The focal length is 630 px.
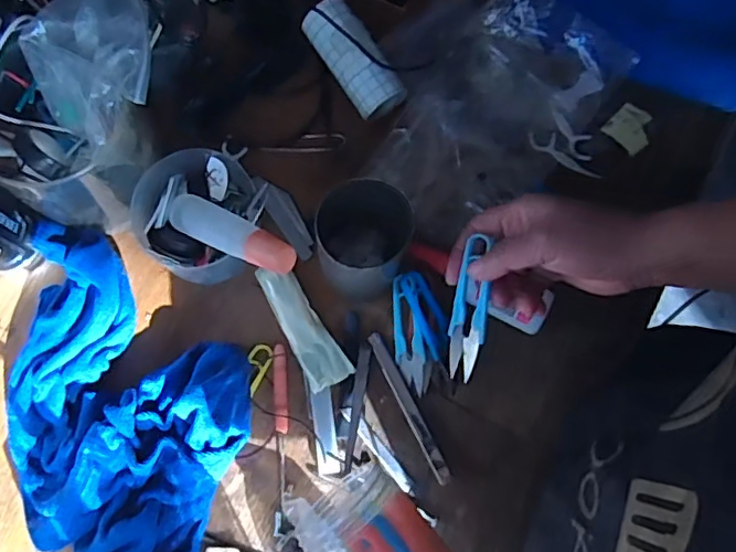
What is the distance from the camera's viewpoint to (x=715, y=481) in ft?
0.739

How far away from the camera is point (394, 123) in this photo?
54.2 cm

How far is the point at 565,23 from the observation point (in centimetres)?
51.1

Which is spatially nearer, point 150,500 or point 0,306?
point 150,500

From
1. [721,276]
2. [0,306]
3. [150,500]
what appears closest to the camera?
[721,276]

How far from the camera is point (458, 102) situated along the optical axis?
0.535 metres

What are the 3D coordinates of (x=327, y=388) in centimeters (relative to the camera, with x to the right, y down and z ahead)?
(-3.3, 8.7, 48.7)

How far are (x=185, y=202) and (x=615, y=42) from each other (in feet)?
1.206

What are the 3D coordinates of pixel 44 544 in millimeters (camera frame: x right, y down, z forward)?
(-238, 197, 446)

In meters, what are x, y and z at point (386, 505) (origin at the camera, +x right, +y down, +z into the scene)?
(0.009, 0.125, 0.347)

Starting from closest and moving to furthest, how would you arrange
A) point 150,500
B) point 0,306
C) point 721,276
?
point 721,276, point 150,500, point 0,306

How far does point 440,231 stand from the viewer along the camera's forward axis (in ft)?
1.745

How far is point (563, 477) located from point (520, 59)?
0.328m

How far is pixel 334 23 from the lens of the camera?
19.91 inches

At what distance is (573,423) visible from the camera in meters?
0.429

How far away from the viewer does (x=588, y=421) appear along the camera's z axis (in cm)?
40.3

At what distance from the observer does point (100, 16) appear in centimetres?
42.2

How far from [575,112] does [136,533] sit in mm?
490

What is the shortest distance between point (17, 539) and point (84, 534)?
65 millimetres

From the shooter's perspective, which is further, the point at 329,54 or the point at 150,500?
the point at 329,54

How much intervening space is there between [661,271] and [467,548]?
24.3cm

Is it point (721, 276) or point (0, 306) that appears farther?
point (0, 306)

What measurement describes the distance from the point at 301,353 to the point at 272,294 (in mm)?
54
